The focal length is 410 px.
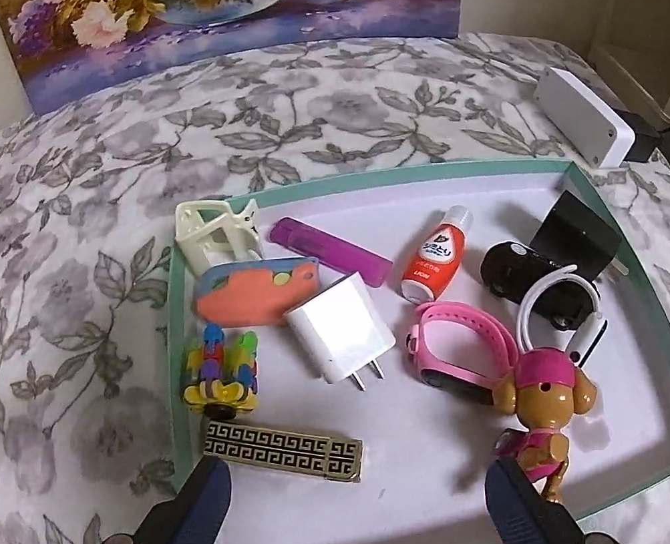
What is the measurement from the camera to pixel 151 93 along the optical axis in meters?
0.42

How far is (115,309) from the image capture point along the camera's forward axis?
258 millimetres

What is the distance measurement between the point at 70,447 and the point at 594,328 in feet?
1.02

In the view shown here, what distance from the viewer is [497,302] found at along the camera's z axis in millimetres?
238

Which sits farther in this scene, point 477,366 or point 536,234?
point 536,234

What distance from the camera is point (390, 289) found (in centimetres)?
24.7

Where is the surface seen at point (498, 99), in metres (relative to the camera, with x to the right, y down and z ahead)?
(0.155, -0.178, 0.360)

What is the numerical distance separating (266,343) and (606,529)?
0.747 ft

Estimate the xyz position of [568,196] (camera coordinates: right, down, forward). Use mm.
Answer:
(149, -56, 234)

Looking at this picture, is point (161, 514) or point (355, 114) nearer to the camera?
point (161, 514)

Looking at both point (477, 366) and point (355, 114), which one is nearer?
point (477, 366)

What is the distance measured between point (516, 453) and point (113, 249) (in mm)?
305

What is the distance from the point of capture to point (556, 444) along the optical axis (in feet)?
0.47

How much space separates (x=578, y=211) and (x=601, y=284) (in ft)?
0.19

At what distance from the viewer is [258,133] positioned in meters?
0.35

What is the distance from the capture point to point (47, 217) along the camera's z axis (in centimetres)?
32.3

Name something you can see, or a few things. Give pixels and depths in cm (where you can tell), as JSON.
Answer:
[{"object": "colourful block toy", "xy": [222, 377], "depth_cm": 19.0}, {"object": "gold patterned bar", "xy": [284, 452], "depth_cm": 18.2}, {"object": "pink watch", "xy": [457, 354]}, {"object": "white box", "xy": [584, 117], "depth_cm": 30.7}, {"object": "white charger plug", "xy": [341, 330], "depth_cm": 19.5}]

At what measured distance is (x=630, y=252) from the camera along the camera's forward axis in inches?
8.91
